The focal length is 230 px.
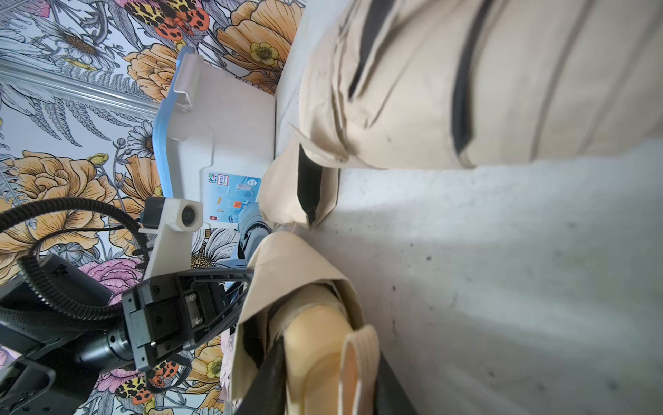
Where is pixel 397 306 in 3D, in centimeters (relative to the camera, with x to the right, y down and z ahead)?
(3.3, 3.8, 10.6)

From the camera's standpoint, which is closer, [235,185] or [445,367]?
[445,367]

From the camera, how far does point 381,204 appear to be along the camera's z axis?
0.12m

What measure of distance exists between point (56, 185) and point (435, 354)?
3.085 feet

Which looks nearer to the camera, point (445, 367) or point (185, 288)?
point (445, 367)

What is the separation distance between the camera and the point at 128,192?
0.68 metres

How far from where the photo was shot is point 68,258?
62.0cm

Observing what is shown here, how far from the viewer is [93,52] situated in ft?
1.74

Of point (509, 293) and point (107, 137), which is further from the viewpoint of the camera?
point (107, 137)

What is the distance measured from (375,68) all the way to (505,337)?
8.0 centimetres

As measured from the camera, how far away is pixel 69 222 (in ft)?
2.05

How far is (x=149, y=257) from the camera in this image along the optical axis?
0.26 metres

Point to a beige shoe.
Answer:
(315,341)

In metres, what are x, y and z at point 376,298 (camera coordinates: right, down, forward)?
(0.026, 0.039, 0.119)

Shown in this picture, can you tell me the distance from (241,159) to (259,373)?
39.1 cm

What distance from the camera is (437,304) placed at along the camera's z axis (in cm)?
8.7

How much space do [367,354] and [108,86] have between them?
0.91 m

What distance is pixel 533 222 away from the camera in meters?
0.06
